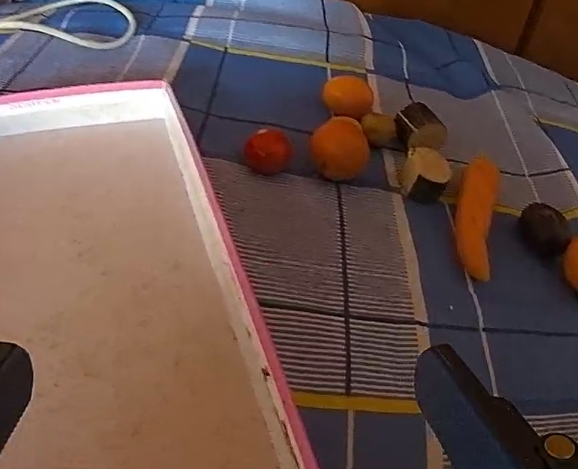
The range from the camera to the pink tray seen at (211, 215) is 22 cm.
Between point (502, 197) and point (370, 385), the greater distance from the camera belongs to point (502, 197).
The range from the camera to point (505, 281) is 26 cm.
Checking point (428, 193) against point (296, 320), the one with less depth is point (296, 320).
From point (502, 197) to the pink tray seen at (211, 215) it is 23 cm.
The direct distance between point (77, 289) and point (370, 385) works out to 14 cm.
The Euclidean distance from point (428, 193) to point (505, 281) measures 8 cm.
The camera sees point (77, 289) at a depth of 20 cm.
